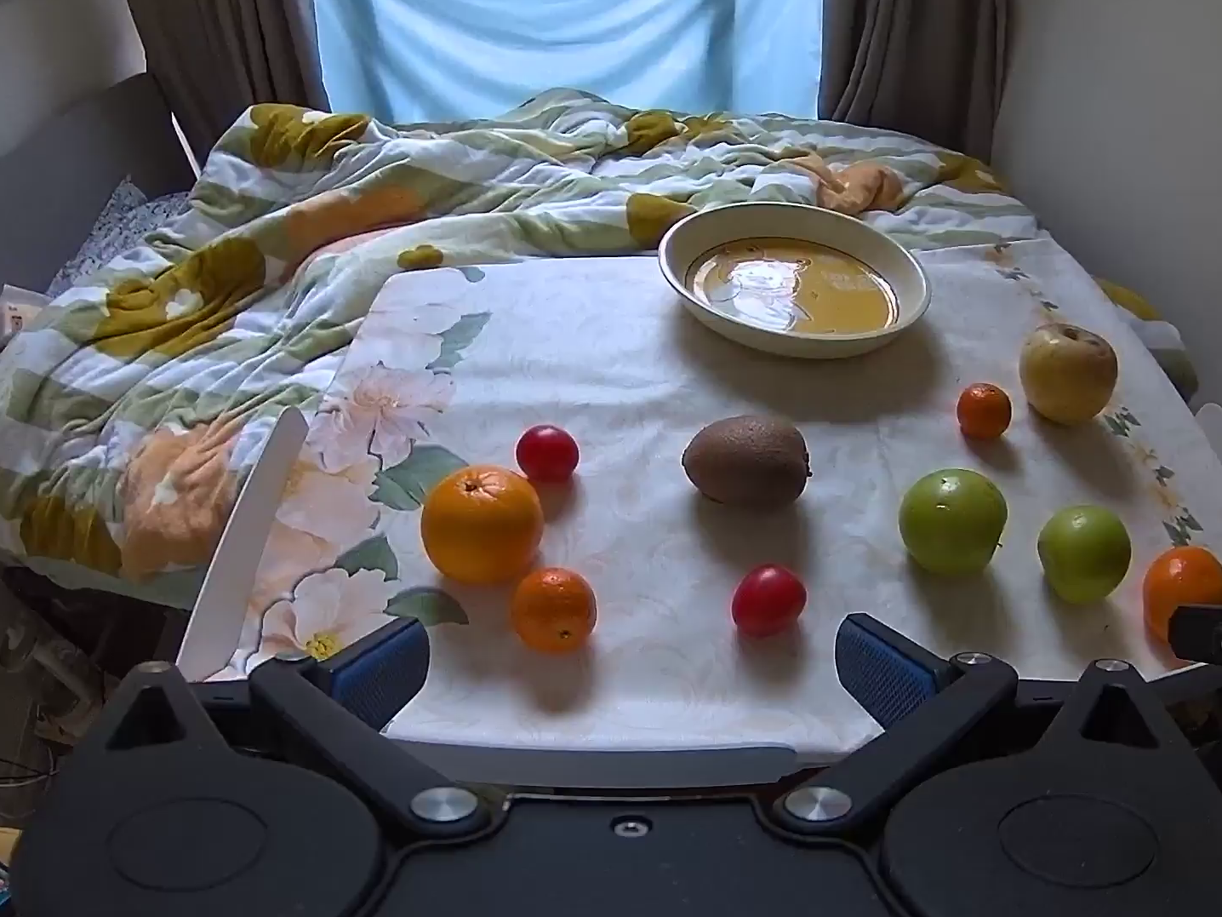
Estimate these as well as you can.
[request] Which side of the apple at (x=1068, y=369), left or right from the camera's view, can a gripper come in from sideways with no risk of bumping the red cherry tomato at (x=770, y=595)?
[reply] right
[request] If x-coordinates increased from the right edge toward the left edge, would the small orange fruit at (x=482, y=518) have a higher x-coordinate than the apple?
[reply] yes
[request] Working leftmost-first in the camera view, which should be grasped before the other, the small orange fruit at (x=482, y=518) or the red cherry tomato at (x=770, y=595)?
[reply] the small orange fruit
[request] A caption banner slides in from one edge of the photo. From which edge, top or bottom, must it come to cover the apple before the small orange fruit at (x=482, y=518)?
[reply] top
